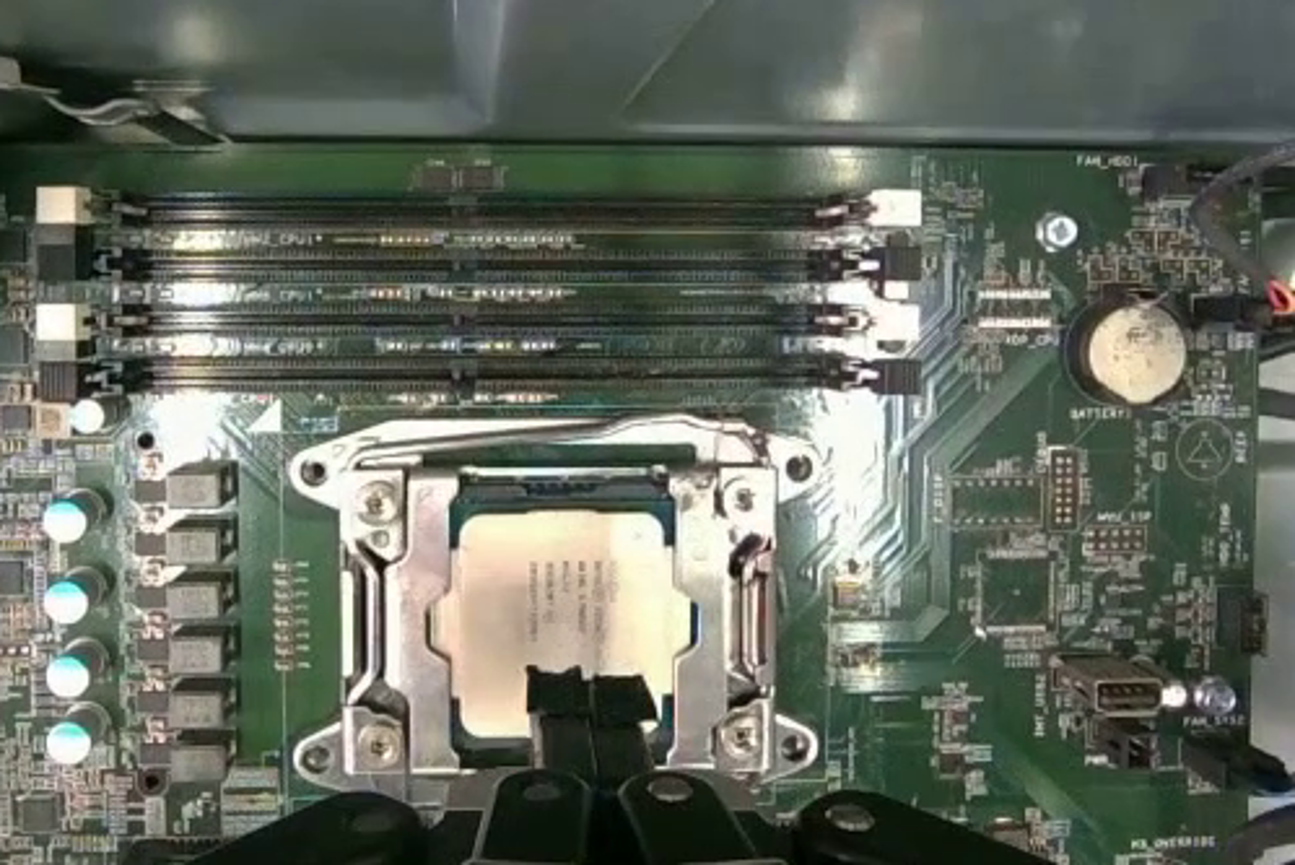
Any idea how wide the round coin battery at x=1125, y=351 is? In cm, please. 2.4 centimeters
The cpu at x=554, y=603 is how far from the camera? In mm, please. 194 millimeters
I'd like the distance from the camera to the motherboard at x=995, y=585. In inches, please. 8.2 inches
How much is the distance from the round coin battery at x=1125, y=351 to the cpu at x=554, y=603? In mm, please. 123 millimeters
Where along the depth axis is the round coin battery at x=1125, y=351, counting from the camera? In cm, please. 20.1 centimeters
